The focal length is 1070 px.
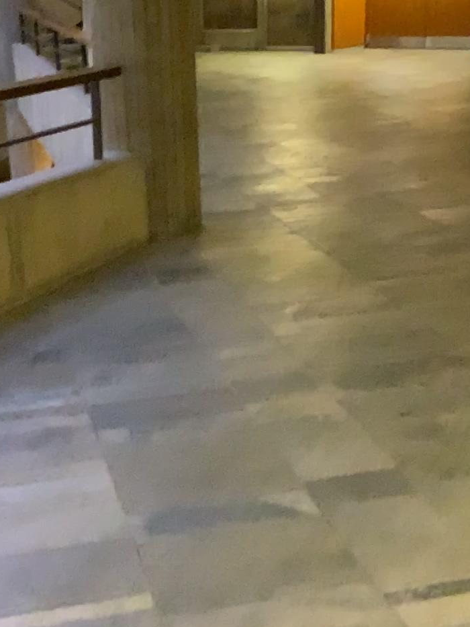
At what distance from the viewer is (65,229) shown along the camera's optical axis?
4900mm

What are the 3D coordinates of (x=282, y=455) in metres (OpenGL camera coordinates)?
(0.14, -0.42, -3.17)

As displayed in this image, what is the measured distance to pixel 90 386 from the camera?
3.71 meters

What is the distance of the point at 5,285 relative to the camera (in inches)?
178

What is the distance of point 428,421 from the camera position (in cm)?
338

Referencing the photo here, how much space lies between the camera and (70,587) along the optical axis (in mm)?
2539

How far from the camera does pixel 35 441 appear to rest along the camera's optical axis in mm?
3307

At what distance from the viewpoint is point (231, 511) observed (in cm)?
287

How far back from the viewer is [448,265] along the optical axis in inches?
193

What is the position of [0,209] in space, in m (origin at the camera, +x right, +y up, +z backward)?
(-0.99, 0.44, -4.45)

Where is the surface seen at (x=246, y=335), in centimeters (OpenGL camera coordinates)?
(4, -8, -413)

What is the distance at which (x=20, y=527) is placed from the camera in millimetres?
2807
